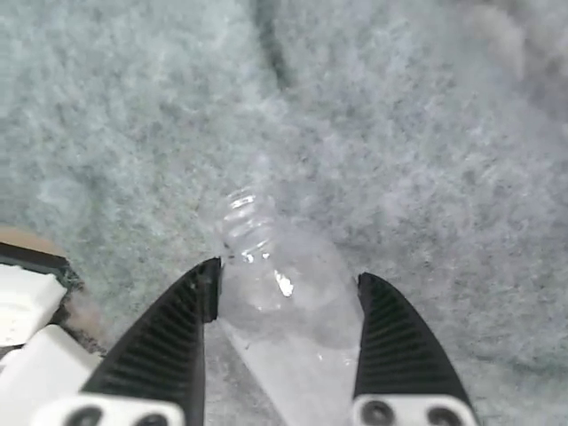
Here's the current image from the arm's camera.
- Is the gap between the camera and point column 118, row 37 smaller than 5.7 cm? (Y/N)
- N.
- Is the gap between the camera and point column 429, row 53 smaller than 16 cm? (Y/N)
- Y.
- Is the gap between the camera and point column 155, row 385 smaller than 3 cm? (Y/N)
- N.
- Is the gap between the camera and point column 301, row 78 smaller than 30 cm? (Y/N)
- Y.
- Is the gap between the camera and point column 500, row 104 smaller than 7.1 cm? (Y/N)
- N.
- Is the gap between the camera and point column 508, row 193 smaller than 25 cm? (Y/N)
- Y.
